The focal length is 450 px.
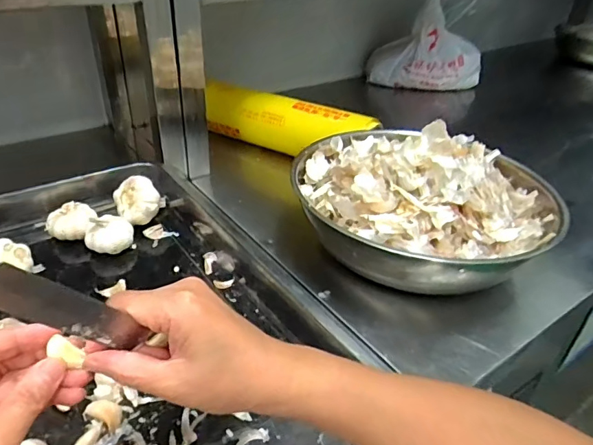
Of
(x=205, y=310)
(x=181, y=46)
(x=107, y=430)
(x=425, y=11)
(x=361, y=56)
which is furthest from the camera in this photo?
(x=361, y=56)

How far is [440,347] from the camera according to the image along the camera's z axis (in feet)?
1.55

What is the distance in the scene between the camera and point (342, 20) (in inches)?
51.96

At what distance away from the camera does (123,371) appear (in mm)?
263

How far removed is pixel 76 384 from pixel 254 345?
0.357ft

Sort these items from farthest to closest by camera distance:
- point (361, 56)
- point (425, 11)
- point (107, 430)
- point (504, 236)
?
point (361, 56), point (425, 11), point (504, 236), point (107, 430)

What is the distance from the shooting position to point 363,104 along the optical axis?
56.71 inches

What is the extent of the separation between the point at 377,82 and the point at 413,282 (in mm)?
879

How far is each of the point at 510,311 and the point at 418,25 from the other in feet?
2.94

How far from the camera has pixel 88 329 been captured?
0.25m

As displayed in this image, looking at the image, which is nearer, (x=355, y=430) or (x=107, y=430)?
(x=355, y=430)

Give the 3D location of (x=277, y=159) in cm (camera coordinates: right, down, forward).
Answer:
(-3.6, -11.6, 83.3)

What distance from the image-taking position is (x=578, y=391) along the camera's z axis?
1.42 metres

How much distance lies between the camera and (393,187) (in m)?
0.51

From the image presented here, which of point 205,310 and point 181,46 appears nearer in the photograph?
point 205,310

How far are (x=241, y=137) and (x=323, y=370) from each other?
623 mm

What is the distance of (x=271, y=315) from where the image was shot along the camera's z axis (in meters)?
0.47

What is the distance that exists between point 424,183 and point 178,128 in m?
0.38

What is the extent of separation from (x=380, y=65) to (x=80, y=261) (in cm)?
99.0

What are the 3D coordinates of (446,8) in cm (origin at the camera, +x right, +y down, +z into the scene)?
(42.2, -60.4, 129.2)

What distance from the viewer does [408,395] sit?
0.929 ft

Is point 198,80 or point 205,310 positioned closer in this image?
point 205,310

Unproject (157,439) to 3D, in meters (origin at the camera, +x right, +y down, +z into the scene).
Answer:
(-0.114, 0.177, 0.366)
